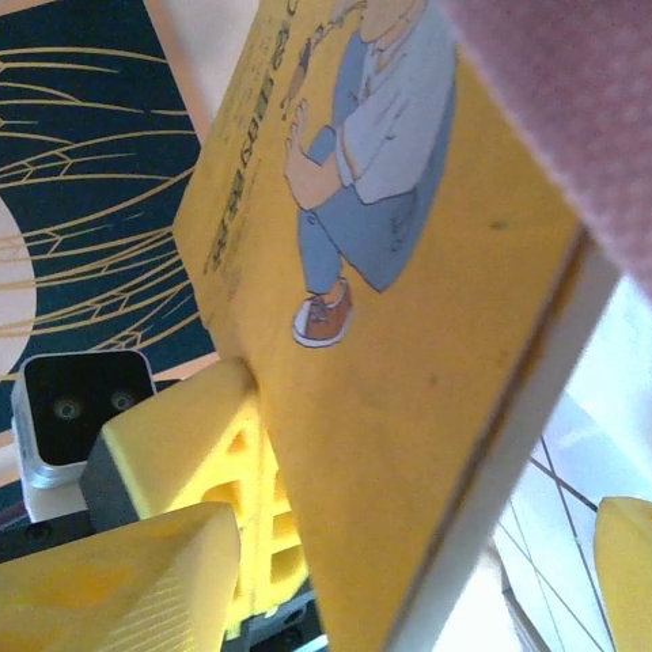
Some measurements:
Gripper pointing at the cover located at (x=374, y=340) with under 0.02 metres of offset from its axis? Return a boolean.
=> False
